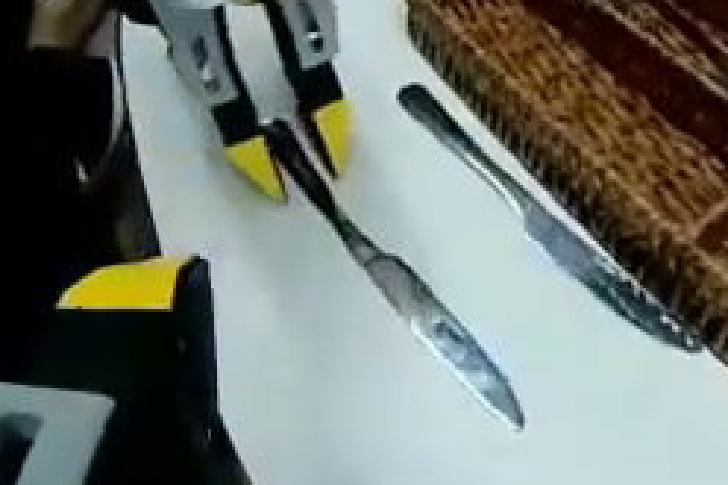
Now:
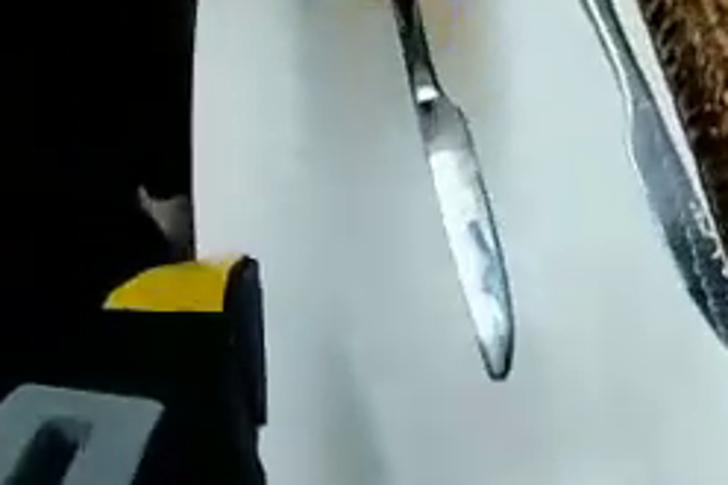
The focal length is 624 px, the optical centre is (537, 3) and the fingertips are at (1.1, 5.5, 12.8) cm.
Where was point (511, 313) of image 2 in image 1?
[501, 377]
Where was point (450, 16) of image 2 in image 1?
[363, 195]
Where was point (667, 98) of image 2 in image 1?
[545, 194]
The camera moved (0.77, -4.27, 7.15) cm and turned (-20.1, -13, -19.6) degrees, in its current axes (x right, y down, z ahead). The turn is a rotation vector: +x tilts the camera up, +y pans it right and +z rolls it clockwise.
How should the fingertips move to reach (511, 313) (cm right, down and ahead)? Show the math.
Match in image 1: (501, 377)
Lens distortion: too large to triangulate
Depth by eye ≈ 20.2 cm
Right of the camera ≈ -0.9 cm
Down from the camera ≈ 11.0 cm
From the fingertips = (right, down, depth) - fingertips = (-0.9, 11.0, 20.2) - (1.1, 5.5, 12.8) = (-2.0, 5.5, 7.4) cm
Would the fingertips close on that exact spot? no
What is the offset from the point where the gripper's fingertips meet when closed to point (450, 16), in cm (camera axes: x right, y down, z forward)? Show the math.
Match in image 1: (363, 195)
Lens distortion: too large to triangulate
Depth by eye ≈ 26.7 cm
Right of the camera = (x - centre x) · depth / focal length = (450 - 537) · 26.7 / 624 = -3.7 cm
Down from the camera = (y - centre y) · depth / focal length = (16 - 3) · 26.7 / 624 = 0.6 cm
From the fingertips = (right, down, depth) - fingertips = (-3.7, 0.6, 26.7) - (1.1, 5.5, 12.8) = (-4.8, -4.9, 13.9) cm
Would the fingertips close on that exact spot? no
